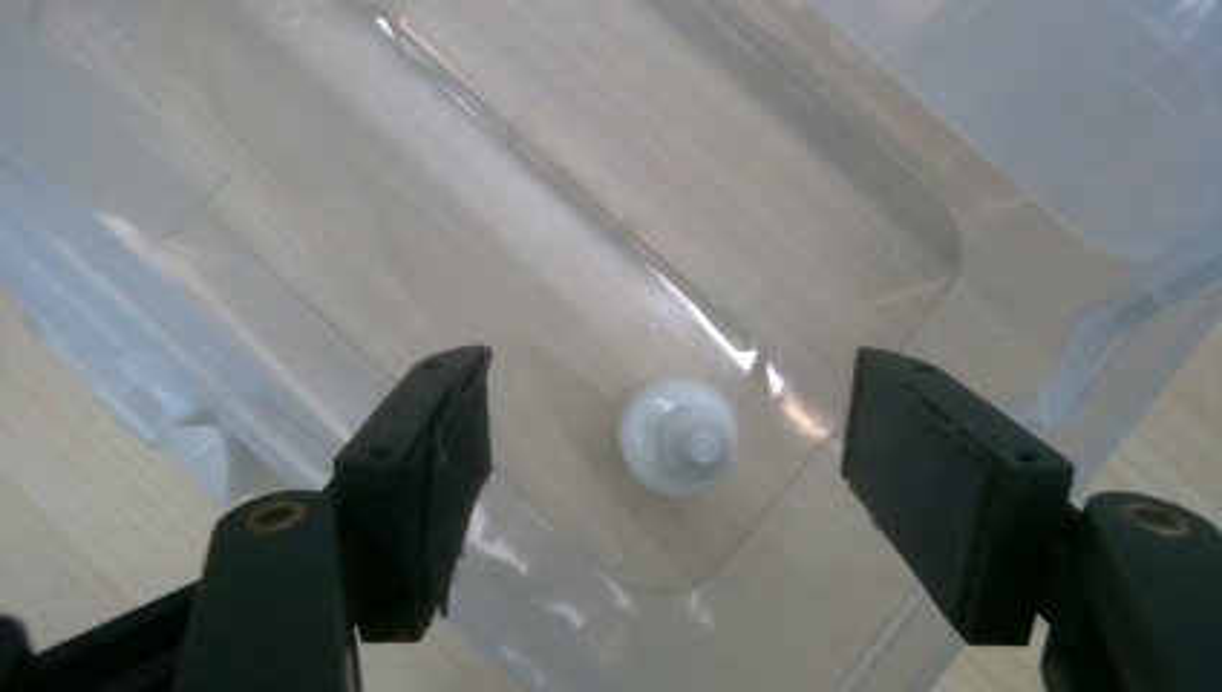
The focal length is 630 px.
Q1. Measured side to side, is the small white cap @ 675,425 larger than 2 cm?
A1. Yes

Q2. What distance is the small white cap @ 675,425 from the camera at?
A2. It's 21.6 cm away.

